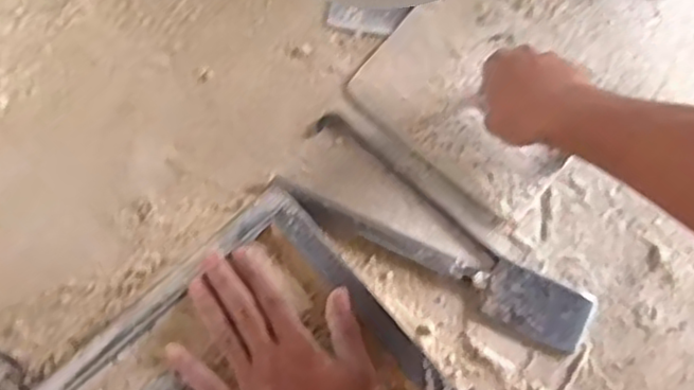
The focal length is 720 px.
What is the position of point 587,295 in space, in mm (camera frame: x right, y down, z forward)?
(215, 89, 655)

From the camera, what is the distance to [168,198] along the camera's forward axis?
0.657 m

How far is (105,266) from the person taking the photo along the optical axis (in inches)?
25.08

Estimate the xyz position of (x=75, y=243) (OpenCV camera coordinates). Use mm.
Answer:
(-243, 43, 641)

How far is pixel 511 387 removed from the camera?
2.081ft

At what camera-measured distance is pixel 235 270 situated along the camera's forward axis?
514mm

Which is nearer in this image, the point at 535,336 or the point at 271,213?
the point at 271,213

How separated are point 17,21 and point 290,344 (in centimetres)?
43.4

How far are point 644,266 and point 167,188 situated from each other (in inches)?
17.44

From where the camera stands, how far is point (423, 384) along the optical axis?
0.509 m

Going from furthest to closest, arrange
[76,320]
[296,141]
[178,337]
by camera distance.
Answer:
1. [296,141]
2. [76,320]
3. [178,337]

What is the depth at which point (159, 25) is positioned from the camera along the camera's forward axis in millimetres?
698

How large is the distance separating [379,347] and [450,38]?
323 mm

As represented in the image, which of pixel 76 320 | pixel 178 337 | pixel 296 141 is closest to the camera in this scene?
pixel 178 337

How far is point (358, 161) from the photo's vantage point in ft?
2.231

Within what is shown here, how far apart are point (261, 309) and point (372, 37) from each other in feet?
1.051

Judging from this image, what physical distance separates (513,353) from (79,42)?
0.498 m

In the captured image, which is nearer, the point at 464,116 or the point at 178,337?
the point at 178,337

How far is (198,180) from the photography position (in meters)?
0.665

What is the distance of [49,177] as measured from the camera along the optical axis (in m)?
0.652

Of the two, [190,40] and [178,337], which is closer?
[178,337]

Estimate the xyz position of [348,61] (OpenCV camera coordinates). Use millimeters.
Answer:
(1, -130, 702)

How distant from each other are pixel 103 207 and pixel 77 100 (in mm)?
109
